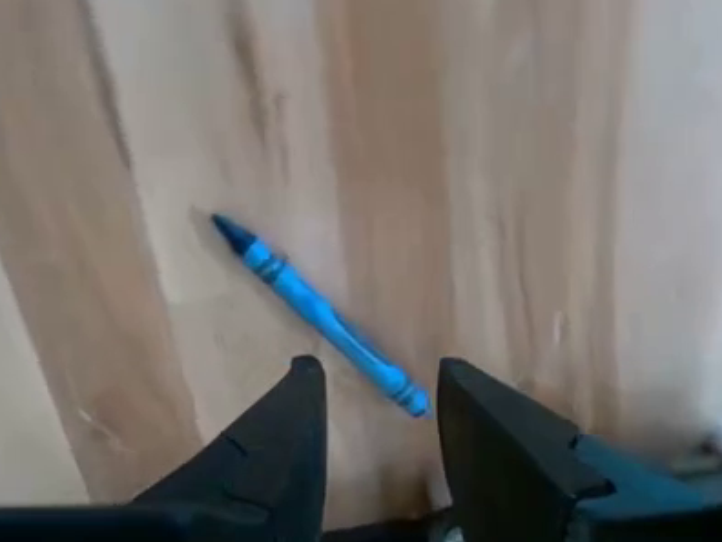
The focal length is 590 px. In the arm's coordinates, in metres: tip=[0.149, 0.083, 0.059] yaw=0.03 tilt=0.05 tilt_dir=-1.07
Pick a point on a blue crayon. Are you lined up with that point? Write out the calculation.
Blue crayon: at (321, 318)
Going straight down, the gripper lands at: (364, 247)
Error right in the picture ≈ -0.014 m
Error up in the picture ≈ -0.021 m
Picture right, in the arm's axes = (cos(yaw), sin(yaw)) = (cos(0.03), sin(0.03)) = (1.000, 0.030)
Picture up, in the arm's axes = (-sin(yaw), cos(yaw)) = (-0.030, 1.000)
Move = error right · picture right + error up · picture up = -0.014 · (1.000, 0.030) + (-0.021) · (-0.030, 1.000) = (-0.013, -0.021) m
Target = tip + move = (0.149, 0.083) + (-0.013, -0.021) = (0.136, 0.062) m
Distance to move = √((-0.013)² + (-0.021)²) = 0.025 m
Lined up (within 0.02 m)? 0.025 ≥ 0.02, so no
